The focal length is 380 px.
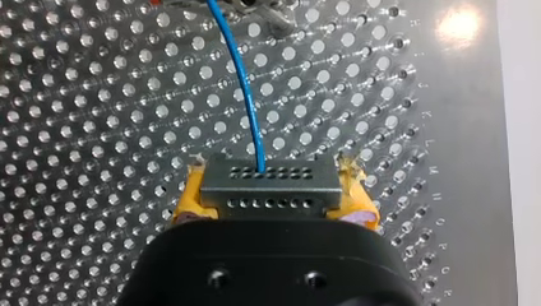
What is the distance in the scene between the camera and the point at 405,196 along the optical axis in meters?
0.280

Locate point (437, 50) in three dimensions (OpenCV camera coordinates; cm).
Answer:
(11.0, -7.0, 25.1)

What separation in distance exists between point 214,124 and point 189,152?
30 millimetres

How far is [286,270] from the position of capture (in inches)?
2.95

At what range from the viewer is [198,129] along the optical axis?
0.286 m

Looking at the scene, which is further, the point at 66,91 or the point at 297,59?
the point at 66,91

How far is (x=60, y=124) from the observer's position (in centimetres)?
29.9

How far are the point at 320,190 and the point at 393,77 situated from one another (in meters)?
0.166

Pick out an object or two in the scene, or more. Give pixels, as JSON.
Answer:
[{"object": "connector", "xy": [268, 182]}, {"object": "cable", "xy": [246, 96]}, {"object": "clip", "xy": [255, 10]}]

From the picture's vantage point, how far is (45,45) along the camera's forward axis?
0.283 metres

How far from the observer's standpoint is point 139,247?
320mm

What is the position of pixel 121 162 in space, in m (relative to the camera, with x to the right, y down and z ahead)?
(-0.116, 0.004, 0.301)

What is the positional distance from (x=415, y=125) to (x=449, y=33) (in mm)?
62

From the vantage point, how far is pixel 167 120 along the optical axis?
0.287 meters

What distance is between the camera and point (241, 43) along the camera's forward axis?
0.266 m

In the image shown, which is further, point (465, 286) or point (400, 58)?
point (465, 286)

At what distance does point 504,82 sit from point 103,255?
33.4cm

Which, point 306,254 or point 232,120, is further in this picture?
point 232,120
